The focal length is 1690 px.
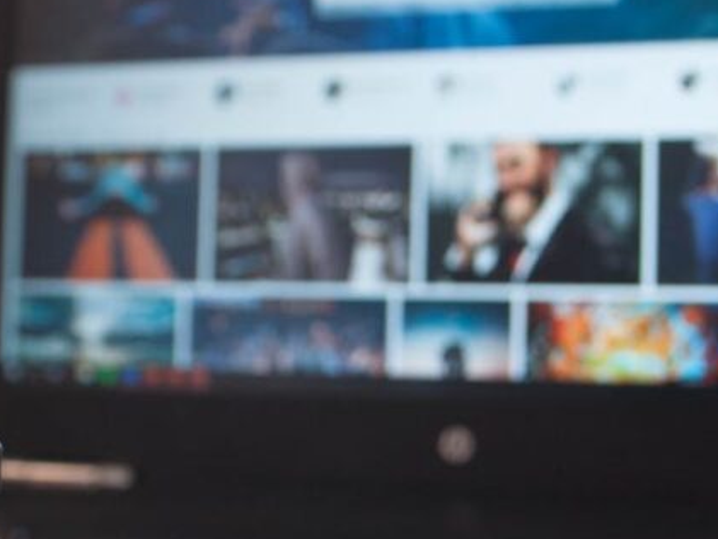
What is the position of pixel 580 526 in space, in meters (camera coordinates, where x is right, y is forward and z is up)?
(0.10, 0.80, -0.12)

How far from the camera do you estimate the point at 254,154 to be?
0.87m

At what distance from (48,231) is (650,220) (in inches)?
12.6

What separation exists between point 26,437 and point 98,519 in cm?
8

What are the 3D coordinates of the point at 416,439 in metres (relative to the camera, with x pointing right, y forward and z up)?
(0.03, 0.83, -0.08)

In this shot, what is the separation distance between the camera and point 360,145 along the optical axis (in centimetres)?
85

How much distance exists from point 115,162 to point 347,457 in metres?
0.20

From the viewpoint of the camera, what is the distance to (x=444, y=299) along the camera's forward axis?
84 centimetres

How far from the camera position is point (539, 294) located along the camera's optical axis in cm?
82

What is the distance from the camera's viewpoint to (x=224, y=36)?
88 cm

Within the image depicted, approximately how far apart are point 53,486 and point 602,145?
1.10 ft

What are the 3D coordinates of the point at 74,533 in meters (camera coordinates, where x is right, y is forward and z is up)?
(-0.14, 0.80, -0.13)

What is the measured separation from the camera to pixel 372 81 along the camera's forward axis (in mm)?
857

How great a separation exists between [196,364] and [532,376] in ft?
0.58

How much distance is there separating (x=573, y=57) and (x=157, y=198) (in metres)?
0.23

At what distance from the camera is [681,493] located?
0.79m

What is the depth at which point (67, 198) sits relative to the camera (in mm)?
902

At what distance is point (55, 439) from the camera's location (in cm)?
88
